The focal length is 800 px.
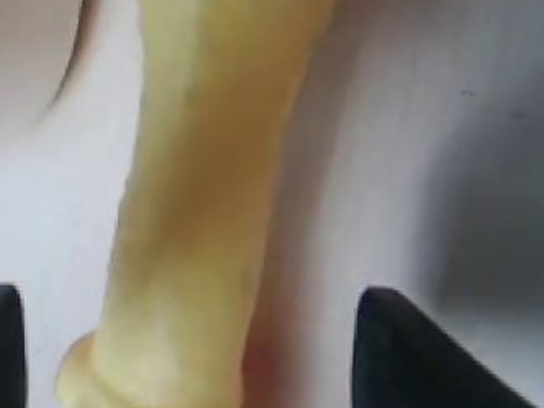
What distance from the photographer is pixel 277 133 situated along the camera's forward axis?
12.2 centimetres

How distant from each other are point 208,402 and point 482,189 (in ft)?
0.183

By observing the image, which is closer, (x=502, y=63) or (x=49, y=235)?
(x=502, y=63)

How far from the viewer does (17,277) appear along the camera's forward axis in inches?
7.97

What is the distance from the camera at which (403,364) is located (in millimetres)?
100

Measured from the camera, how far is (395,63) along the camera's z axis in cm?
13.9

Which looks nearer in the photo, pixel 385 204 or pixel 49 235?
pixel 385 204

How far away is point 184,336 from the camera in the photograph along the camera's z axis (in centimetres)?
13.0

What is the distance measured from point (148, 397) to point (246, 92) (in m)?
0.052

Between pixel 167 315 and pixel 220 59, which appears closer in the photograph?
pixel 220 59

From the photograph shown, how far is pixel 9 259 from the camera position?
20.3cm

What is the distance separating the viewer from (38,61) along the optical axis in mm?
161

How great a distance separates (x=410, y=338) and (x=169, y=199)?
0.130 ft

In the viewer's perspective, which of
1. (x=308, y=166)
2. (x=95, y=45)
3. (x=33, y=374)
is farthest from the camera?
(x=33, y=374)

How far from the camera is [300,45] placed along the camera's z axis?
0.112 metres

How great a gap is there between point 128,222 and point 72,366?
2.8 cm

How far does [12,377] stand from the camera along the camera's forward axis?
110 mm

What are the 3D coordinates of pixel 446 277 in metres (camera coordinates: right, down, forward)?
(0.028, 0.012, 0.139)

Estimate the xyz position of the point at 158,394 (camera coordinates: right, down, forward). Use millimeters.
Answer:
(-18, 30, 130)

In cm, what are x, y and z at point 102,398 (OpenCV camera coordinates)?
(-2.7, 3.1, 13.0)

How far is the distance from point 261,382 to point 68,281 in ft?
0.186

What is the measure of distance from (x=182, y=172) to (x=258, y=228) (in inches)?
0.73

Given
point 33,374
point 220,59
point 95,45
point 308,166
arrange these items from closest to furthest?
point 220,59 → point 308,166 → point 95,45 → point 33,374
